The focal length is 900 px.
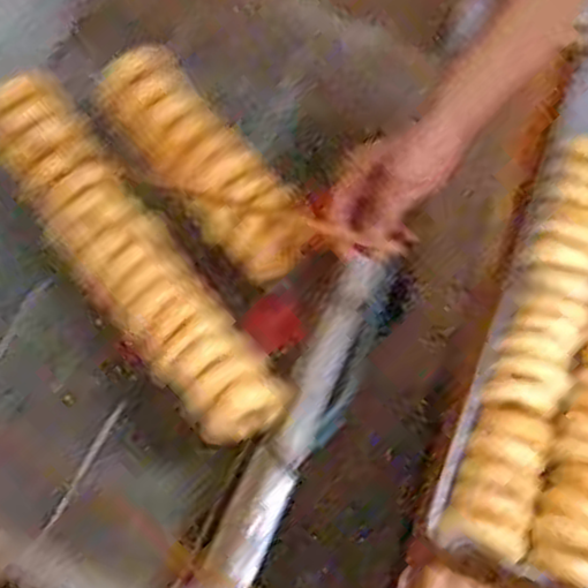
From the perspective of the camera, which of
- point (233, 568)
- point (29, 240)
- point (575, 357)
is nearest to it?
point (233, 568)

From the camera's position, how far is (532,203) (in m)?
0.920

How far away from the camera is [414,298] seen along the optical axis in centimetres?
85.6

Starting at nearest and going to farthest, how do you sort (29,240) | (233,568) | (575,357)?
(233,568) → (575,357) → (29,240)

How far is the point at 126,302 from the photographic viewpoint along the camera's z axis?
852 mm

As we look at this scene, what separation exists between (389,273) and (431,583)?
285 millimetres

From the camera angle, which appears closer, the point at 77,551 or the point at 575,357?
the point at 77,551

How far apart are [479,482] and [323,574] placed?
159 mm

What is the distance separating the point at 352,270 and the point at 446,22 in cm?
43.3

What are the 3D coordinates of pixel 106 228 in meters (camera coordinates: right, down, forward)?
(-0.180, -0.062, 0.878)

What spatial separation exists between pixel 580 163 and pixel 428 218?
0.202m

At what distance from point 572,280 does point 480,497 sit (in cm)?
24.4

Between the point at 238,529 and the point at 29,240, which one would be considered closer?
the point at 238,529

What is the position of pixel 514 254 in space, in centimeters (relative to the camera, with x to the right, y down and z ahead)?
(22.0, -4.0, 88.8)

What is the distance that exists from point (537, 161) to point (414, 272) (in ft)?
0.727

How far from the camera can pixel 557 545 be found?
0.761 m

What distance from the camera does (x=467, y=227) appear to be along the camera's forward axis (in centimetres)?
89.5

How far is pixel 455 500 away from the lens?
0.783 meters

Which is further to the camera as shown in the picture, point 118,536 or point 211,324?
point 211,324

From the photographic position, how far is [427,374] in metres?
0.830

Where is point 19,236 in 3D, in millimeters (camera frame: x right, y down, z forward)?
(-295, -61, 988)

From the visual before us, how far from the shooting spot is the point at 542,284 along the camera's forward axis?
34.57 inches

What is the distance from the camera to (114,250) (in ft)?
2.857
